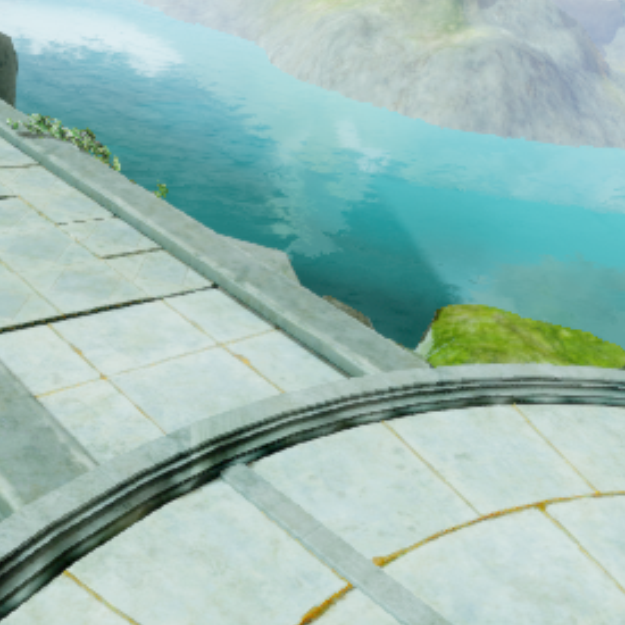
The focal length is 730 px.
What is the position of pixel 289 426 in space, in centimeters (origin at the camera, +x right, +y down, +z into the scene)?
(-20, 94, 580)

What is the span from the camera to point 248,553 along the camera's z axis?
457 centimetres

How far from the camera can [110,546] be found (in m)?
4.36

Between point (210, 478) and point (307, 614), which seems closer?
point (307, 614)

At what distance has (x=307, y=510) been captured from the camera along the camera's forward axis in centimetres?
507

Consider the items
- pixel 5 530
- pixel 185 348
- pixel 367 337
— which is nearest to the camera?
pixel 5 530

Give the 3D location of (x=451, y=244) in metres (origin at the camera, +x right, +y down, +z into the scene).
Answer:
(7.15, -3.34, 40.05)

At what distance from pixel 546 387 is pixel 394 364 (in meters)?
1.57

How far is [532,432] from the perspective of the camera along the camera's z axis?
6.67m

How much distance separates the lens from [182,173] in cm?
4390

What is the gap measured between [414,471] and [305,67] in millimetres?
46383

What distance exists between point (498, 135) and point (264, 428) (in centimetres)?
4254

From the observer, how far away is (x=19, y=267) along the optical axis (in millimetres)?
7597

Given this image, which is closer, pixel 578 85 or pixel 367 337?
pixel 367 337

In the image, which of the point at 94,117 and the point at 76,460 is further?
the point at 94,117

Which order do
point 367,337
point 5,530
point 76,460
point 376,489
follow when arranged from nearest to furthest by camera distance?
point 5,530 < point 76,460 < point 376,489 < point 367,337

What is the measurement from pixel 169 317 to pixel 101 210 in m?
2.75

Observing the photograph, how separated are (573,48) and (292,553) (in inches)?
2153

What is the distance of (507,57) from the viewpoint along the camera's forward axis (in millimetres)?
46918

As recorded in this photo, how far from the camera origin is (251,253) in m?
8.70

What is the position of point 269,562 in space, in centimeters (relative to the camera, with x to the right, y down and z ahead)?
(-29, 163, 454)

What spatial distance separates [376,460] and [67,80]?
5896cm

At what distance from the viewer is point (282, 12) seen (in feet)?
197
